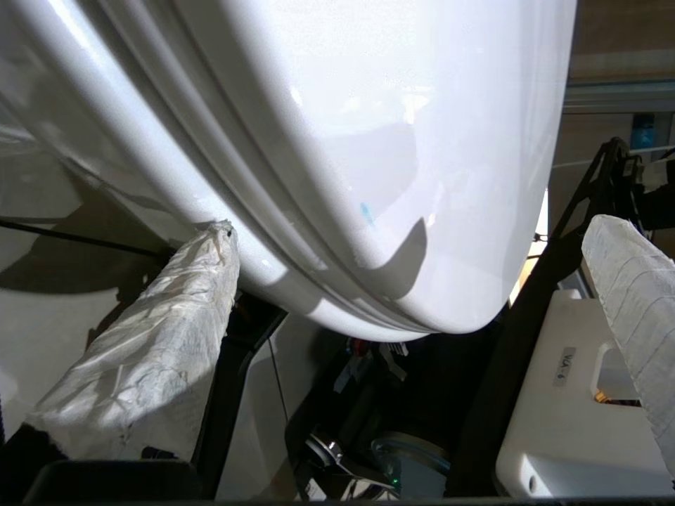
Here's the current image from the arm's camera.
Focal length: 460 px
Q: What distance separates pixel column 100, row 237 from the camera? Use a full sentence.
A: Relative to the camera, pixel column 100, row 237 sits at a depth of 20.6 inches.
Q: What's the distance from my viewpoint to pixel column 153, row 151? Tell me briefly.
A: The depth of pixel column 153, row 151 is 4.6 inches.
Q: which one is more distant pixel column 294, row 67 or pixel column 62, row 217
Use a full sentence.
A: Seen from the camera, of pixel column 294, row 67 and pixel column 62, row 217 the further one is pixel column 62, row 217.
Q: Estimate depth: pixel column 103, row 103. Use a full sentence.
A: Looking through the camera, pixel column 103, row 103 is about 4.2 inches away.
Q: Check which of pixel column 391, row 213 and pixel column 57, row 79 is farther from the camera. Use a full sentence.
A: Comparing pixel column 391, row 213 with pixel column 57, row 79, the object at greater depth is pixel column 391, row 213.
Q: What distance is there between pixel column 294, row 67 and pixel column 103, row 103? Use a full sentence.
A: Pixel column 294, row 67 and pixel column 103, row 103 are 1.8 inches apart.
Q: how far is pixel column 62, row 217 from pixel column 153, row 151 in real life
Use a full sentence.
A: The real-world distance between pixel column 153, row 151 and pixel column 62, row 217 is approximately 17.5 inches.
